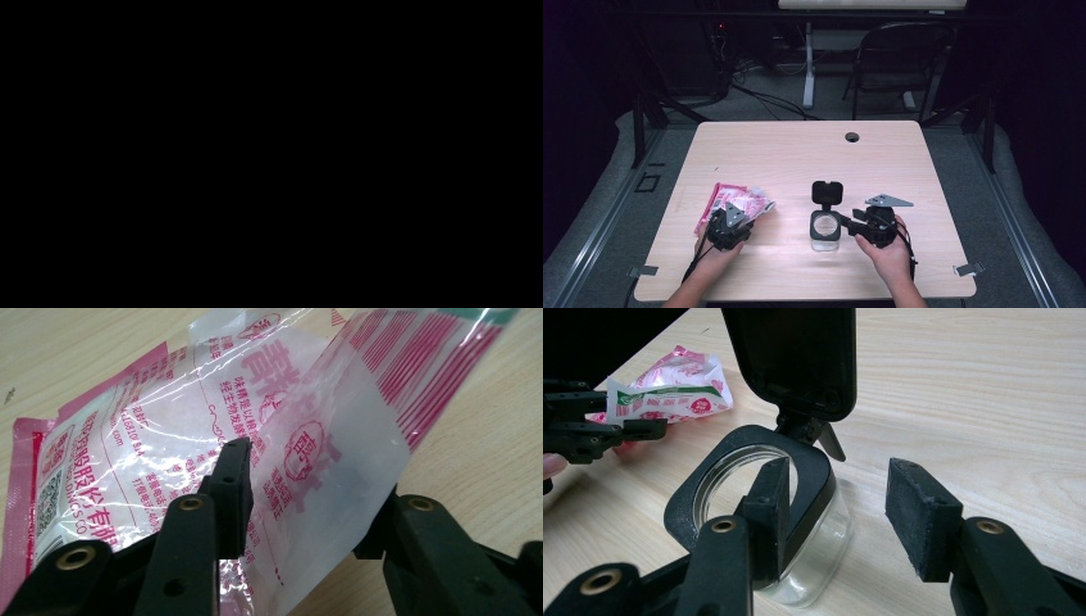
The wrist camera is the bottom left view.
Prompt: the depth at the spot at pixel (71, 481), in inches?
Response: 4.1 inches

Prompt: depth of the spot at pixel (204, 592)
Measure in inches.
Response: 1.7 inches

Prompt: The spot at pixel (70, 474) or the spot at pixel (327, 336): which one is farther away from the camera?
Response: the spot at pixel (327, 336)

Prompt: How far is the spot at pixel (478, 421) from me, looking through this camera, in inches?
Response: 4.9 inches

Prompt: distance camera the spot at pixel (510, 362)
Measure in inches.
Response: 5.3 inches

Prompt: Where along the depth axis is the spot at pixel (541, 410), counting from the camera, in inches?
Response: 4.7 inches

